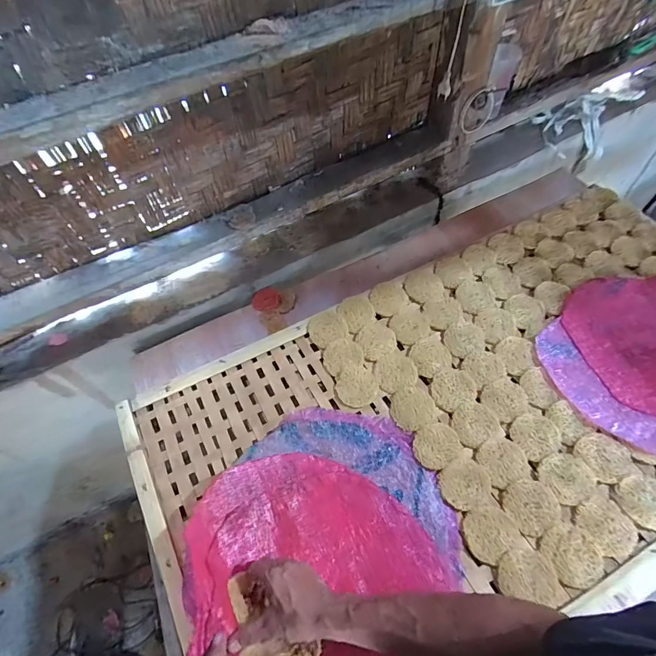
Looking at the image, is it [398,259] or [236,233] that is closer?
[236,233]

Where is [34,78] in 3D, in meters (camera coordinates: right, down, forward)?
(-0.401, -0.341, 0.514)

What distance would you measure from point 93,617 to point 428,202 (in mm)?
1494

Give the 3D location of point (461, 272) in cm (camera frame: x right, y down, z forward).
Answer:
(28.4, -11.8, 79.8)

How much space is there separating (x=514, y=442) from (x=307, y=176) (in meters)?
0.682

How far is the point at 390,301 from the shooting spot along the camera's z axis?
0.784 metres

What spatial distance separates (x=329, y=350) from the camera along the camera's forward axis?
0.732 m

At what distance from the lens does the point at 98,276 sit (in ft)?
2.365

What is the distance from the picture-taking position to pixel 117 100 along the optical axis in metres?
0.505

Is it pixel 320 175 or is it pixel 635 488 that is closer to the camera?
pixel 635 488

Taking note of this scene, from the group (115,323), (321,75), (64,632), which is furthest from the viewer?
(64,632)

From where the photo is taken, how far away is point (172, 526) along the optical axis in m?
0.598

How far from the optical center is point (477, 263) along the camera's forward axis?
0.804m

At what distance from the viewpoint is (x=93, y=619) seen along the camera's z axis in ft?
3.605

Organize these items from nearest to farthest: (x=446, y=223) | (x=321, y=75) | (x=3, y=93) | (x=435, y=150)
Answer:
(x=3, y=93) < (x=321, y=75) < (x=435, y=150) < (x=446, y=223)

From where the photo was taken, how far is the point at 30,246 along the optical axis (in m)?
0.669

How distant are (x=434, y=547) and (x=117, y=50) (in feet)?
2.788

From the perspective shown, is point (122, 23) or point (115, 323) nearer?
point (122, 23)

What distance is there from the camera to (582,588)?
0.512 m

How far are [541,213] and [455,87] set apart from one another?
1.085ft

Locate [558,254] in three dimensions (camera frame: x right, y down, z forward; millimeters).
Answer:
(498, -159, 811)

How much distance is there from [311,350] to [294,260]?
24.4 cm

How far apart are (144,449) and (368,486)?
0.396 meters
